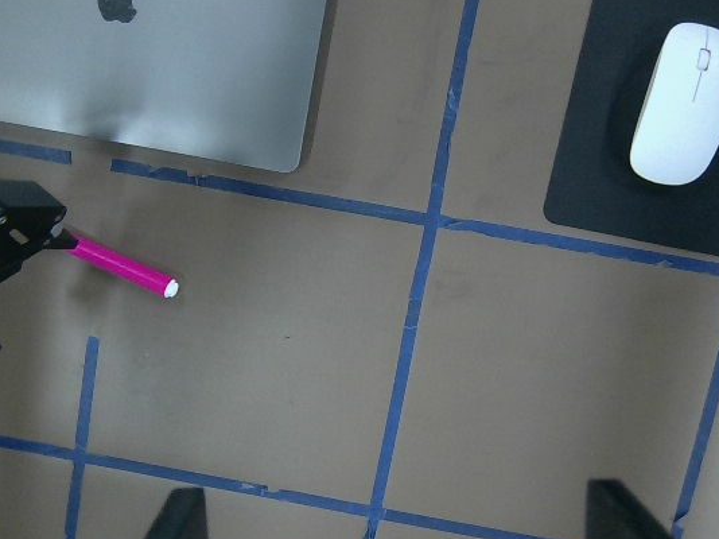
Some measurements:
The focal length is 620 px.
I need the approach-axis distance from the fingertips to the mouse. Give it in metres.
0.285 m

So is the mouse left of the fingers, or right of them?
right

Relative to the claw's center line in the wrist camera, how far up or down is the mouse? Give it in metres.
up 0.158 m

